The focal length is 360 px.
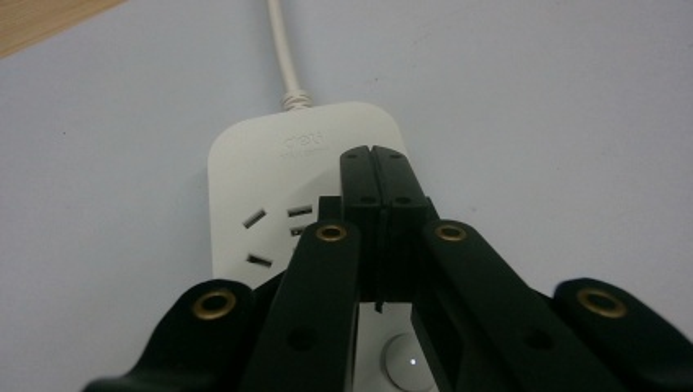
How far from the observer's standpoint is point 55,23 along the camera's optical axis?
207 millimetres

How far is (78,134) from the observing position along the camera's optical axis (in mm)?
162

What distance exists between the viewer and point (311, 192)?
11.3cm

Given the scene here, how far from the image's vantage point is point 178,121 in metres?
0.164

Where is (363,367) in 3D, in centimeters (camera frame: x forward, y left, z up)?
(9.2, -0.4, -4.4)

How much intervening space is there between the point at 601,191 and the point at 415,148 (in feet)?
0.264

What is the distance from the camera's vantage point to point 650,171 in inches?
6.04

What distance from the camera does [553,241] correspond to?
14.0cm

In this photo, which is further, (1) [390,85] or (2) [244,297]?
(1) [390,85]

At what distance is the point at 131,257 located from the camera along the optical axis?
0.448ft

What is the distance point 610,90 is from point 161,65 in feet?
0.736

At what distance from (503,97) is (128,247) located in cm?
17.9

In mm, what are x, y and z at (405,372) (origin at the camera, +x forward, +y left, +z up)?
(90, -15, -45)

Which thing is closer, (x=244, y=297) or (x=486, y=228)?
(x=244, y=297)

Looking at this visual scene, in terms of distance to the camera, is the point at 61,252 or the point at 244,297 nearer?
the point at 244,297

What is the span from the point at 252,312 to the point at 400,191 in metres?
0.044

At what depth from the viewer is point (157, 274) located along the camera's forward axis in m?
0.134
